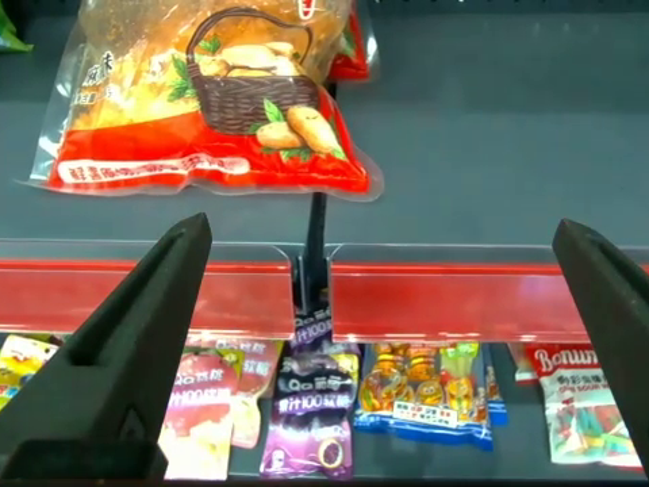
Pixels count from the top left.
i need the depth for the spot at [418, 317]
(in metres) About 0.219 metres.
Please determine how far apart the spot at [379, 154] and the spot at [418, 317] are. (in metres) About 0.106 metres.
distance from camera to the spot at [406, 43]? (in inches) About 14.2 inches.
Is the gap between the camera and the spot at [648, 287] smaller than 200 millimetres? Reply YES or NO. YES.
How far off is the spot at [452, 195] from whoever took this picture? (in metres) About 0.243 metres.
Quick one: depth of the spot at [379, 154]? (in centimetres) About 27.2 centimetres.
